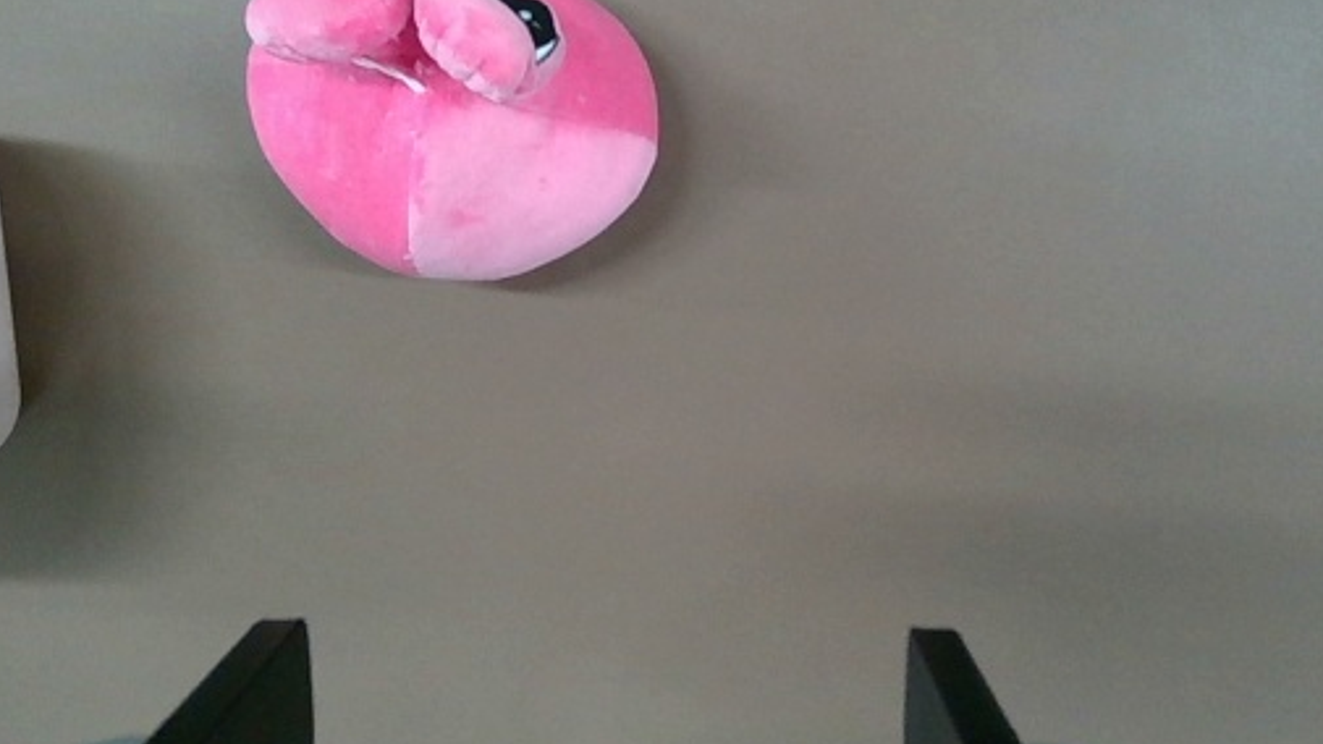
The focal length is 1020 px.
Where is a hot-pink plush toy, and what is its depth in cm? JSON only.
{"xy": [457, 108], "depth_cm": 41.3}
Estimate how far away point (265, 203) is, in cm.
55.5
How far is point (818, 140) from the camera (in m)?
0.544
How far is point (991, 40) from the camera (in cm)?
53.4
